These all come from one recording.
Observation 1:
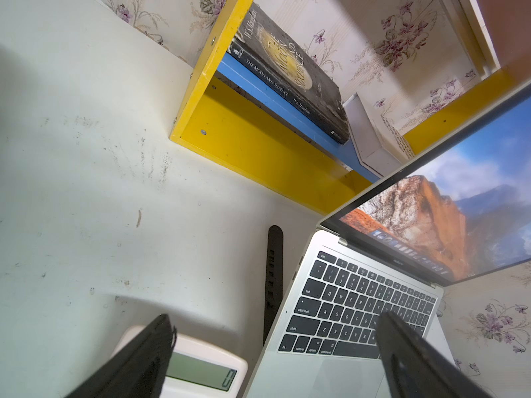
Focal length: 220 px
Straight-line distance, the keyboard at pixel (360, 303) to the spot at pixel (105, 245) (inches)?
11.2 inches
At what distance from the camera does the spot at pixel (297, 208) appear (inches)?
18.0 inches
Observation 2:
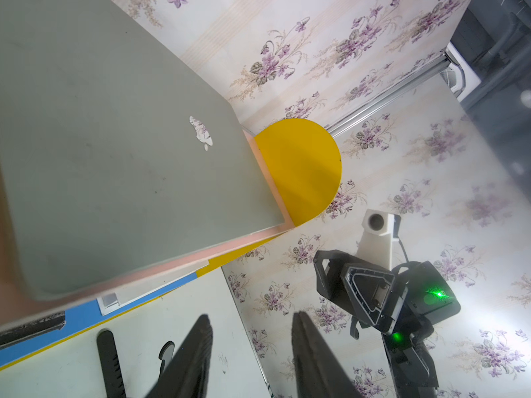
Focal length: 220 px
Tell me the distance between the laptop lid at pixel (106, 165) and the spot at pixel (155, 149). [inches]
1.8 inches
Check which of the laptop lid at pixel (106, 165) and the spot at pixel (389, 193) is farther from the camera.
the spot at pixel (389, 193)
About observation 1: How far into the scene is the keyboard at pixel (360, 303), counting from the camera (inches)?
10.1 inches
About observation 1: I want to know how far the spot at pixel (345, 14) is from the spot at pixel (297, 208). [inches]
14.6 inches
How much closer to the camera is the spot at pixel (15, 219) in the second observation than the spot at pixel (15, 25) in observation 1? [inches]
8.6 inches
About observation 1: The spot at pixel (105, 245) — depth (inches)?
9.5 inches
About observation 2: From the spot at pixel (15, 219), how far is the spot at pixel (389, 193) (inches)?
34.2 inches
